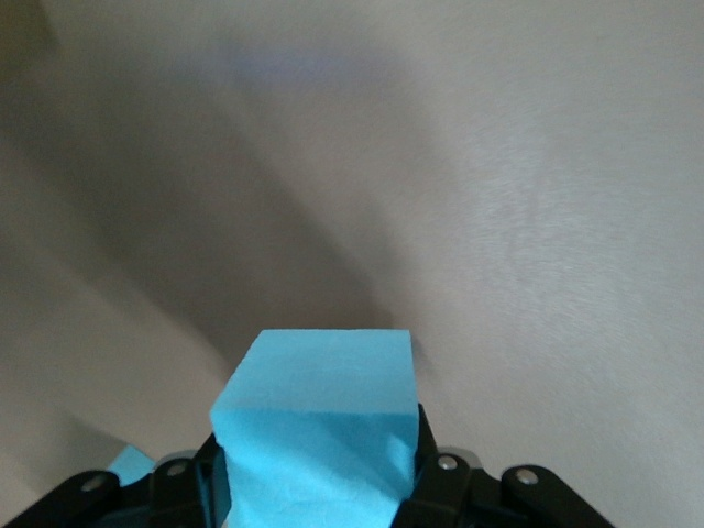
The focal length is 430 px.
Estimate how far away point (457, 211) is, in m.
0.166
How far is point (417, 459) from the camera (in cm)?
12.0
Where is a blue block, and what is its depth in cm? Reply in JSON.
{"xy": [314, 417], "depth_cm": 11.4}
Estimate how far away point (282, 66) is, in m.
0.157
